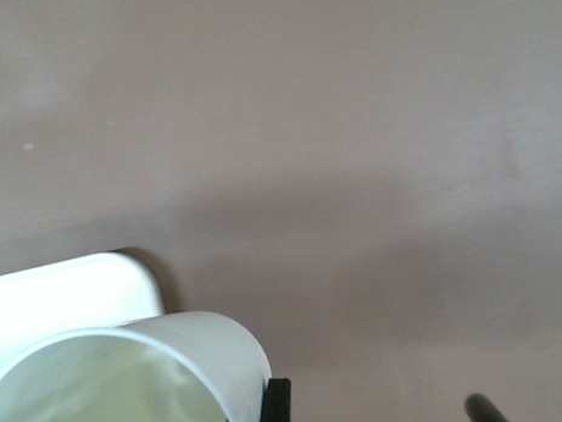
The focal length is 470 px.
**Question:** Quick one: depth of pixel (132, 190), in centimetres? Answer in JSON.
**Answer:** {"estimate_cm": 31.3}

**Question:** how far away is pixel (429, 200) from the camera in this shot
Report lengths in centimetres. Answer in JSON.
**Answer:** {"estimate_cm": 27.3}

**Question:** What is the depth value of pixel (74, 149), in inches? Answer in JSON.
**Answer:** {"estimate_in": 12.6}

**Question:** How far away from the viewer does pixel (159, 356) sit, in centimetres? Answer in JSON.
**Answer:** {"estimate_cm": 19.2}

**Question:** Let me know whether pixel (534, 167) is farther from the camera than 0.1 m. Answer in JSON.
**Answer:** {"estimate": true}

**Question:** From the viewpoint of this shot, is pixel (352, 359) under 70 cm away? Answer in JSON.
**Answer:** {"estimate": true}

